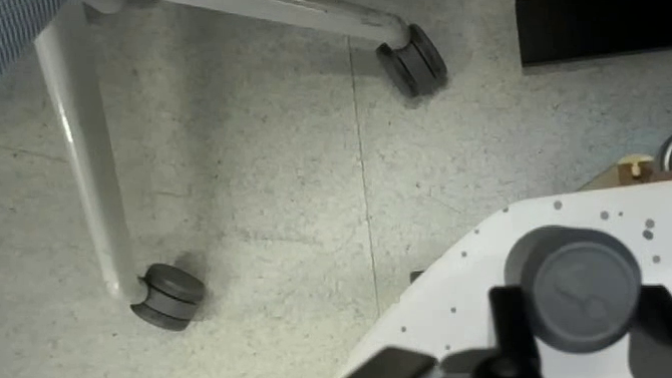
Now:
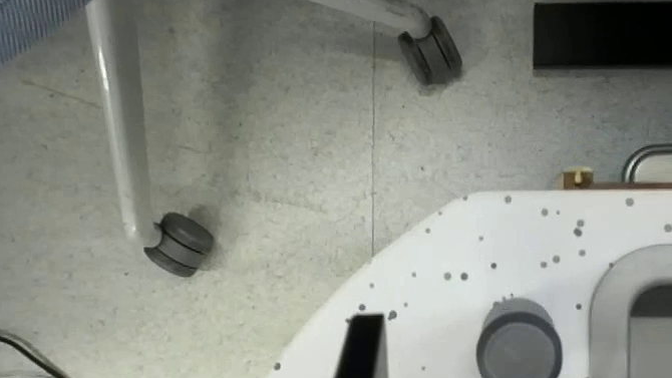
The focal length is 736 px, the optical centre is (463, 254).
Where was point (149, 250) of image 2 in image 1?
[136, 306]
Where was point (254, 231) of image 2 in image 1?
[246, 272]
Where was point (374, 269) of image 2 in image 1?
[407, 303]
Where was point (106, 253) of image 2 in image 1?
[91, 315]
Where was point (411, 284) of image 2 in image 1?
[453, 319]
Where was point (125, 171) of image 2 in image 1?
[101, 226]
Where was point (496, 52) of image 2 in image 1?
[481, 54]
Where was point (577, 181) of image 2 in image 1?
[635, 174]
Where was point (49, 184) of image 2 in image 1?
[22, 250]
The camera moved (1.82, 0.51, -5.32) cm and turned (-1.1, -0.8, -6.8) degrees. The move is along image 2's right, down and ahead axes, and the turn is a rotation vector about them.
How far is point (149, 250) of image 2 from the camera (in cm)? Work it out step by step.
Same point in image 1: (136, 306)
Lens distortion: small
With the camera's turn undone = (136, 306) rotated by (1.1, 0.8, 6.8) degrees = (145, 253)
Disparity in x = 145 - 149 = -4 px, too small to triangulate
Depth by eye ≈ 83.0 cm
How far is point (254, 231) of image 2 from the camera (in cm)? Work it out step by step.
Same point in image 1: (246, 272)
Lens distortion: small
With the camera's turn undone = (246, 272) rotated by (1.1, 0.8, 6.8) degrees = (257, 233)
Disparity in x = 257 - 254 = 3 px, too small to triangulate
Depth by eye ≈ 88.2 cm
